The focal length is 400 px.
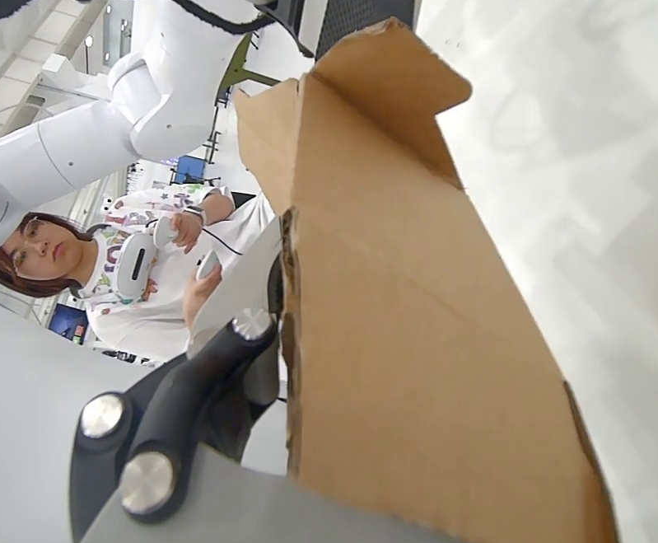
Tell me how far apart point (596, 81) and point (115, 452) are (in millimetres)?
279

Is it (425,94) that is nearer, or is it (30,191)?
(425,94)

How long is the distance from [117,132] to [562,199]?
1.484 ft

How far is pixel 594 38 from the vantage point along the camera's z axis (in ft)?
0.695

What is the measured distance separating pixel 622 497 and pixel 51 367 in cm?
46.6

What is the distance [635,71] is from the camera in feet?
0.627

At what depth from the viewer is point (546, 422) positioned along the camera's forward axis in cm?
7.0

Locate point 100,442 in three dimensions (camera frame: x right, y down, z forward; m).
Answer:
(-0.038, 0.029, 0.068)

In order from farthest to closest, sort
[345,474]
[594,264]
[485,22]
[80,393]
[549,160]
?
[80,393], [485,22], [549,160], [594,264], [345,474]

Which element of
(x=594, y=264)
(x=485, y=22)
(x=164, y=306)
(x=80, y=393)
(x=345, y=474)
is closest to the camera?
(x=345, y=474)

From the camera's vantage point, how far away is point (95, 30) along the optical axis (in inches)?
183.80

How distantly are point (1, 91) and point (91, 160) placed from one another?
5.542 meters

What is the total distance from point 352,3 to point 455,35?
293mm

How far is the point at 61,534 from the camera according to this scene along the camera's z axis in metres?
0.382

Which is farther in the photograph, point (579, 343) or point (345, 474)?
point (579, 343)

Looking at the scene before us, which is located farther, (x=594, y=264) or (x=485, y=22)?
(x=485, y=22)

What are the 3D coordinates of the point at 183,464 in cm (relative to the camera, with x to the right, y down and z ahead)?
(-2.2, 2.9, 6.3)

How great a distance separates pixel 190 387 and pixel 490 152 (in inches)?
11.31

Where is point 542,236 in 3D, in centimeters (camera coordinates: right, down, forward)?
(13.4, -2.3, 24.6)

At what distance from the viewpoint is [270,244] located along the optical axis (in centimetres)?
10.7

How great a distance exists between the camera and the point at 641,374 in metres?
0.189

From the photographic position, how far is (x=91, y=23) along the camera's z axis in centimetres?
461.3

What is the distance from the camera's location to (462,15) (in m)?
0.328
